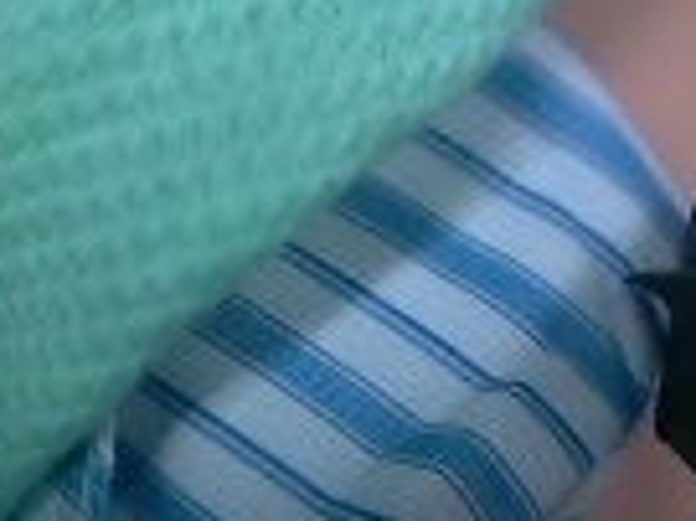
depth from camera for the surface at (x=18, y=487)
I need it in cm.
around 9.1 cm
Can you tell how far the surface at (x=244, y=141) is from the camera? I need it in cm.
around 8.3 cm
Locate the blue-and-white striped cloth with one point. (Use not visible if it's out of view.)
(x=342, y=492)
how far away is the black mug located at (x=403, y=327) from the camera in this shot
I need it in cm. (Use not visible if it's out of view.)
not visible
